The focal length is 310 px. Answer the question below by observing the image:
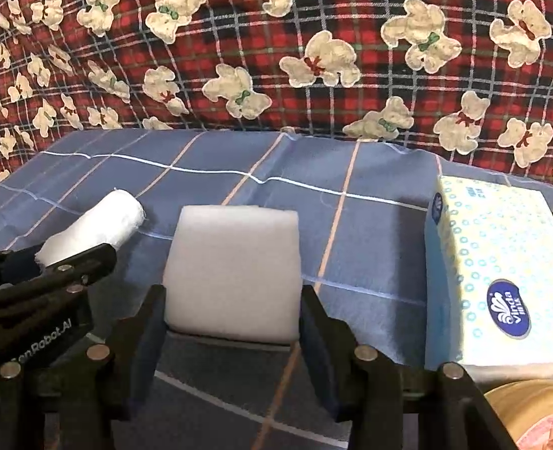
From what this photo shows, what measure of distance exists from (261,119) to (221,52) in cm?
8.7

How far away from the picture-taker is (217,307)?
0.108 metres

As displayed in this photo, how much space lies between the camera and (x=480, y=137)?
269 millimetres

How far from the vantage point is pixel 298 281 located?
0.115 meters

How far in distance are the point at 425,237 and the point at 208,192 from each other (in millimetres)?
176

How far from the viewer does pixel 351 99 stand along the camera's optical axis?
282 millimetres

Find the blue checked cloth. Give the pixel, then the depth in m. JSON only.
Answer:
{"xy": [352, 229], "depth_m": 0.222}

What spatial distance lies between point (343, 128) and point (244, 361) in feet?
0.823

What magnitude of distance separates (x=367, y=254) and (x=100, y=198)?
0.792 ft

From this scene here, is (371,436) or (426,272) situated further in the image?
(426,272)

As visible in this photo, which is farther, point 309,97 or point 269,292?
point 309,97

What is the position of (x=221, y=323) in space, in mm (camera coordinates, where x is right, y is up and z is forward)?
(-19, -35, 105)

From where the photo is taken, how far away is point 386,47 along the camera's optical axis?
23.3cm

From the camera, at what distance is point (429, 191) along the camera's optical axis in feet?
0.814

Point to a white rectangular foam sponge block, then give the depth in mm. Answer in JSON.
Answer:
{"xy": [234, 269], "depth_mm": 117}

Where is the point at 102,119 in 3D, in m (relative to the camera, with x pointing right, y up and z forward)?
(-0.270, 0.167, 0.411)

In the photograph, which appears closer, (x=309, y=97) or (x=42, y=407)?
(x=42, y=407)

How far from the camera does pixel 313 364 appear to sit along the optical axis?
0.091m

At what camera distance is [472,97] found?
9.48 inches
